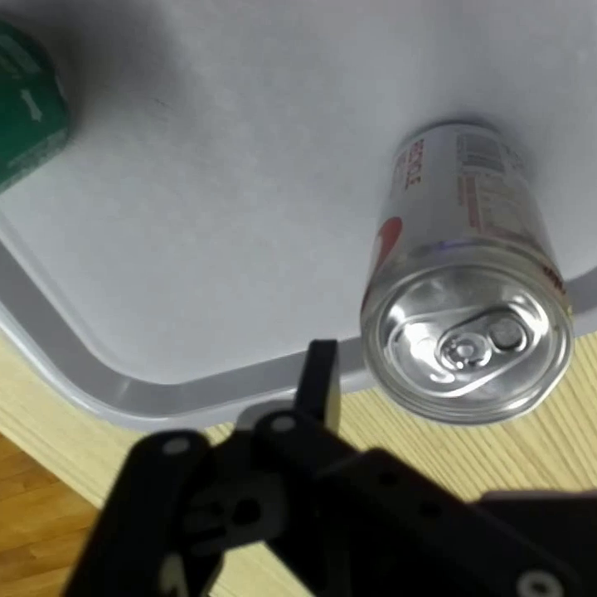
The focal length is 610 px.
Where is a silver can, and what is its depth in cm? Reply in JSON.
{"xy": [467, 216], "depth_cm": 15.9}
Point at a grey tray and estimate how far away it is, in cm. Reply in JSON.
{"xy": [226, 249], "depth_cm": 26.6}
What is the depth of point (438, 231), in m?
0.155
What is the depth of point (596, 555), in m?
0.082
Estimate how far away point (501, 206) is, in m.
0.167
